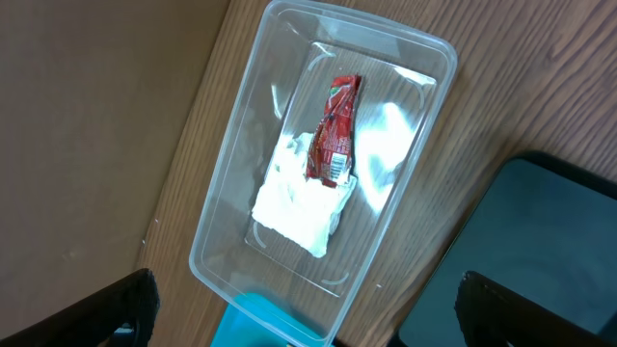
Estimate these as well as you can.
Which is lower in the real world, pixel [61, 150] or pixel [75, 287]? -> pixel [75, 287]
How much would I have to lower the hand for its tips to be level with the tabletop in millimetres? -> 290
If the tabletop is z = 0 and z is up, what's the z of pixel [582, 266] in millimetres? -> 0
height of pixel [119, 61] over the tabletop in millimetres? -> 129
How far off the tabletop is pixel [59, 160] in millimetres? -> 164
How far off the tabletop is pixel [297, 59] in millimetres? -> 20
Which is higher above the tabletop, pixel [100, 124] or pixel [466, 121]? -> pixel [100, 124]
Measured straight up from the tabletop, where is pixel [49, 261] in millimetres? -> 145
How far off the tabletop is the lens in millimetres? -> 374
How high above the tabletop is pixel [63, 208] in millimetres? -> 145
